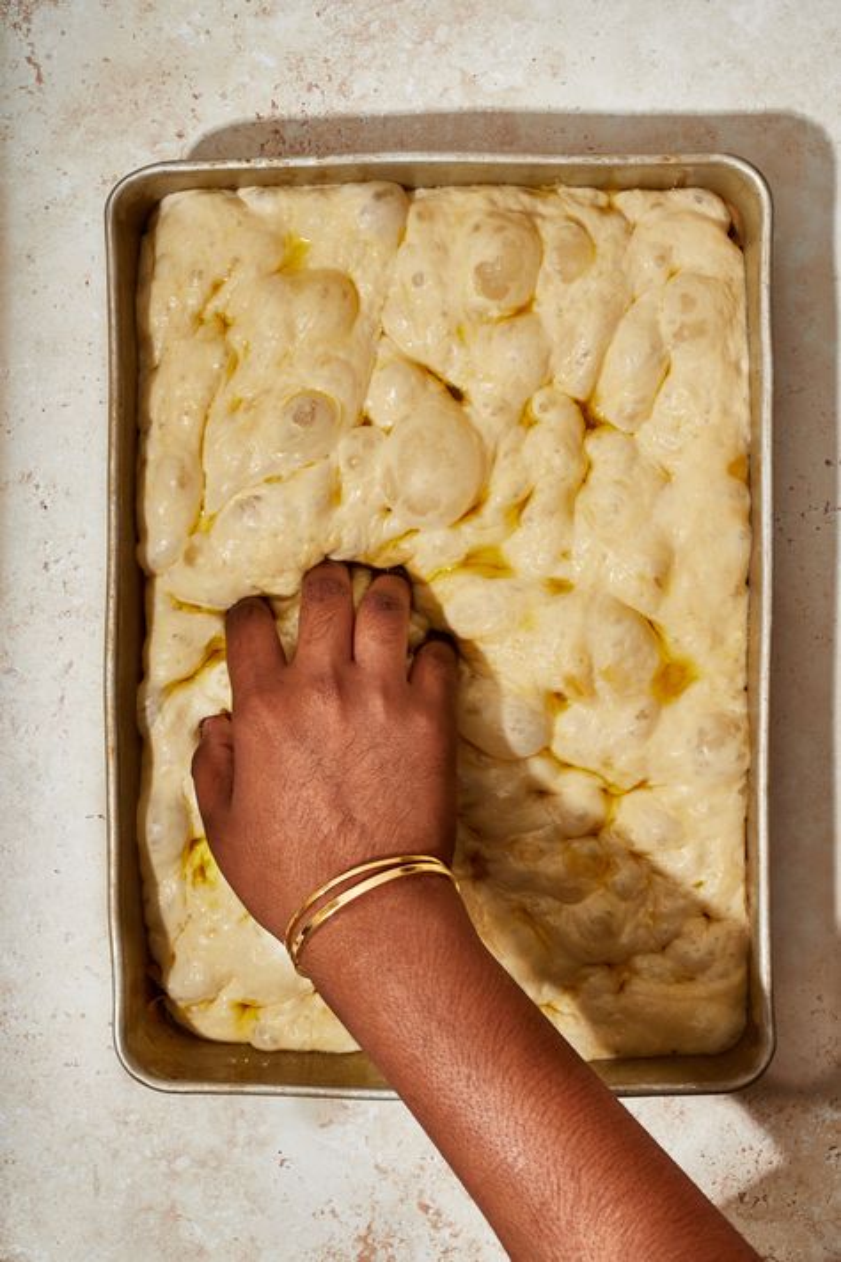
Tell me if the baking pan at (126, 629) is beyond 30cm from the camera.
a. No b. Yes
b
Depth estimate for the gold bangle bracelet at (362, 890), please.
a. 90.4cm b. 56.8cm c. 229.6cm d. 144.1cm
b
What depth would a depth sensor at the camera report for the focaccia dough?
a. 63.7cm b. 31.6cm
a
